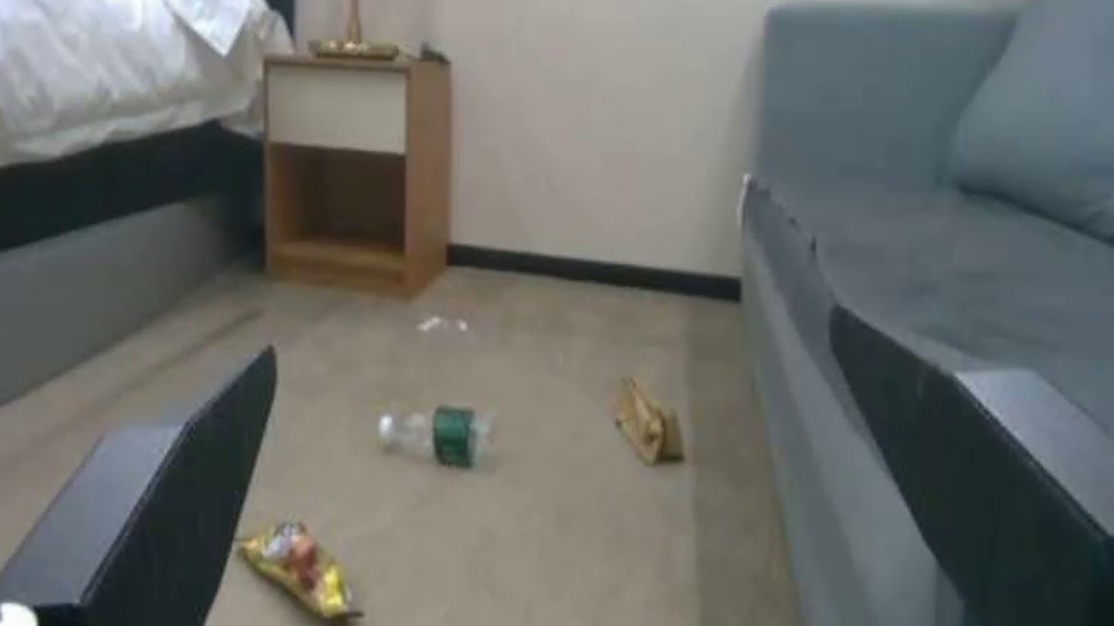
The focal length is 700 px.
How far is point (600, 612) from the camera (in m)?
0.79
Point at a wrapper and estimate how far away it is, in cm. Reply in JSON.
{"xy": [298, 567], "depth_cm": 80.8}
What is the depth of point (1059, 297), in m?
0.68
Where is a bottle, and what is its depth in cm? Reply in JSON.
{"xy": [441, 431], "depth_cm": 104.2}
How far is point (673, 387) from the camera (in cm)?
135.7
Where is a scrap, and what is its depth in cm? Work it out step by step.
Position in the image: (648, 423)
Edge pixels: (619, 392), (680, 461)
Apparent span = √((680 − 619)² + (461 − 392)²) = 92 px
Actual span ≈ 15.7 cm
Depth = focal length × actual span / apparent span = 700 × 15.7 / 92 = 119.5 cm
